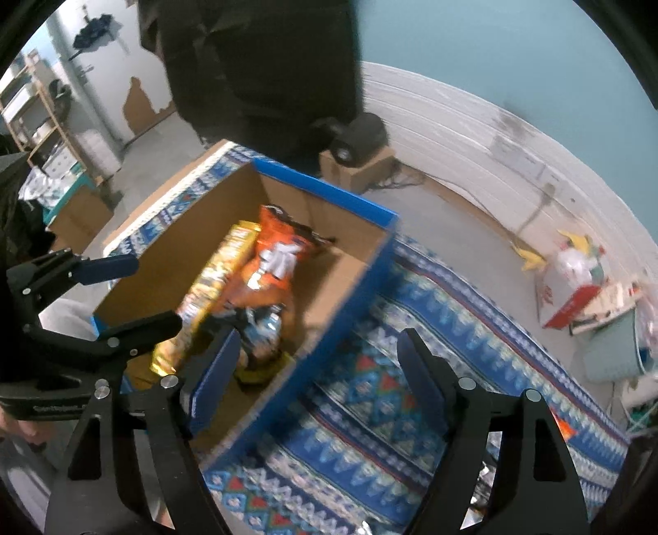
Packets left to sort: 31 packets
The patterned cloth @ (370, 384) — depth? Answer in inches.
The patterned cloth @ (370, 384) lies at roughly 9.6 inches from the camera.

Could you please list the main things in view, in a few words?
Gripper jaws, open box, snack packets, patterned cloth, shelf, door, bin

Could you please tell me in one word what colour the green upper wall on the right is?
Blue

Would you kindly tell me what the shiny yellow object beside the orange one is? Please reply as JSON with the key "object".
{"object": "snack packet"}

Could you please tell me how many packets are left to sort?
There are 31 packets left to sort.

